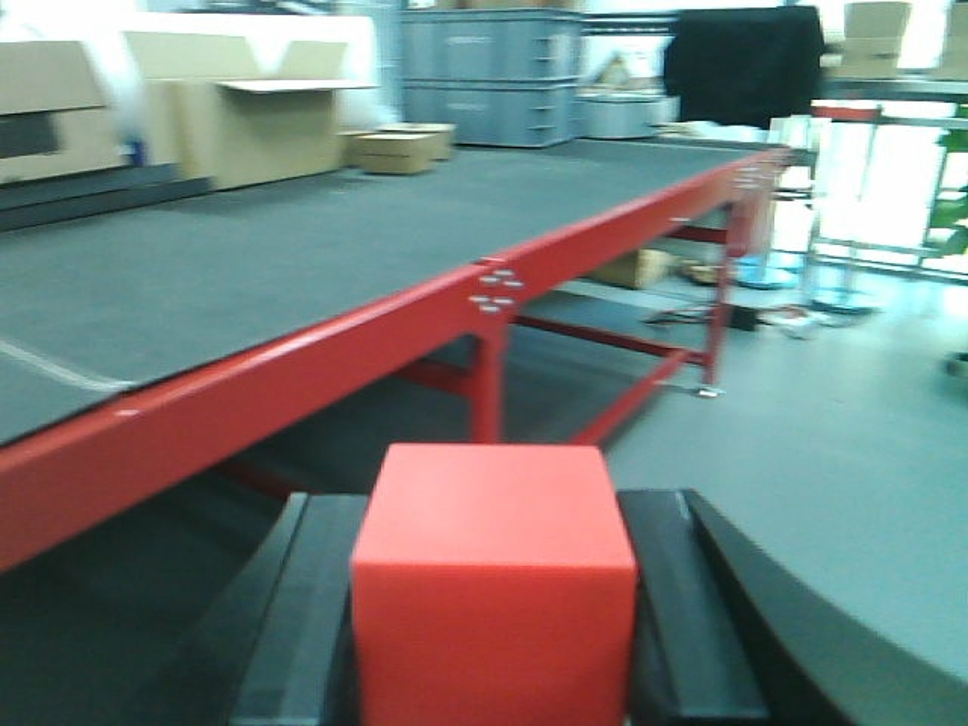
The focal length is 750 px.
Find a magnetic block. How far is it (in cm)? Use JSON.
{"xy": [492, 581], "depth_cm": 6.4}
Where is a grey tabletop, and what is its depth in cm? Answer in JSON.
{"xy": [229, 257], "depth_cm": 104.8}
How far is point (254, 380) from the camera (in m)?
0.806
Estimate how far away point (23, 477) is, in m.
0.610
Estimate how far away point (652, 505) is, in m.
0.078
